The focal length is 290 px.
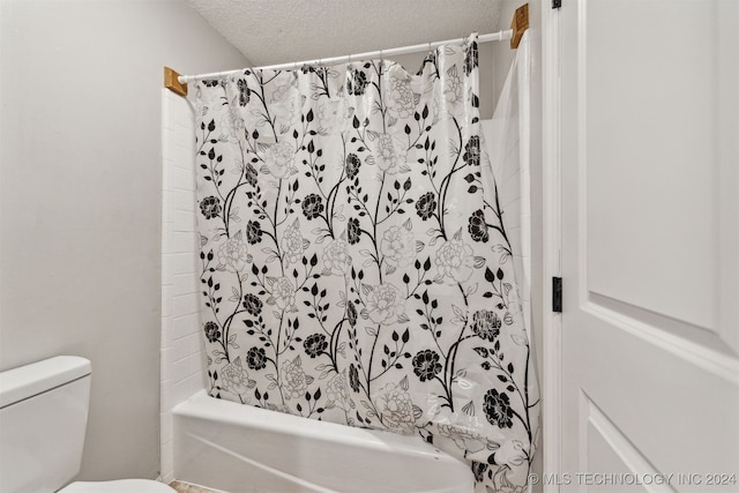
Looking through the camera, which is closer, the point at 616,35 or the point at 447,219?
the point at 616,35

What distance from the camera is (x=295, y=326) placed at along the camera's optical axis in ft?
4.34

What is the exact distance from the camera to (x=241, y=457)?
1297 mm

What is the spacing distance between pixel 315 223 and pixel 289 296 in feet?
1.17

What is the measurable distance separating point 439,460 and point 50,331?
1.41 meters

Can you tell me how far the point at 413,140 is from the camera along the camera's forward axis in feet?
3.89

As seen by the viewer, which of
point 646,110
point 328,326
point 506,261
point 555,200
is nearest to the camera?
point 646,110

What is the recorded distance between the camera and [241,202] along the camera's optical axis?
4.53 ft

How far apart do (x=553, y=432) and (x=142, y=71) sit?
6.57 ft

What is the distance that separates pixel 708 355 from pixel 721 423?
8 cm

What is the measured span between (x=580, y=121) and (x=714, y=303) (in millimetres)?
489

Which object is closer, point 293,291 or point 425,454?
point 425,454

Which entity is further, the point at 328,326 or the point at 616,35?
the point at 328,326

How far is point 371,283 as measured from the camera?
118 cm

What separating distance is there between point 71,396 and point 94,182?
726 mm

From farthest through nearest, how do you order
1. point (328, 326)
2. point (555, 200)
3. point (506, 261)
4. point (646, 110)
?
point (328, 326) > point (506, 261) > point (555, 200) > point (646, 110)

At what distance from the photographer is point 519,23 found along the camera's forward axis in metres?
1.02

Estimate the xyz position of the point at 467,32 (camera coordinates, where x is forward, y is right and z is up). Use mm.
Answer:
(1669, 559, 1225)

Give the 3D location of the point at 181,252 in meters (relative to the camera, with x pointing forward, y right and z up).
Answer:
(1.42, -0.91, -0.03)

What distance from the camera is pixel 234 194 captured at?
139 cm

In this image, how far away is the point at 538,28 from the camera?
2.96 ft

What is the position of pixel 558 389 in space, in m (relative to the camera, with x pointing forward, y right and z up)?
(0.80, 0.52, -0.39)

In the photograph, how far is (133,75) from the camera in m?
1.21
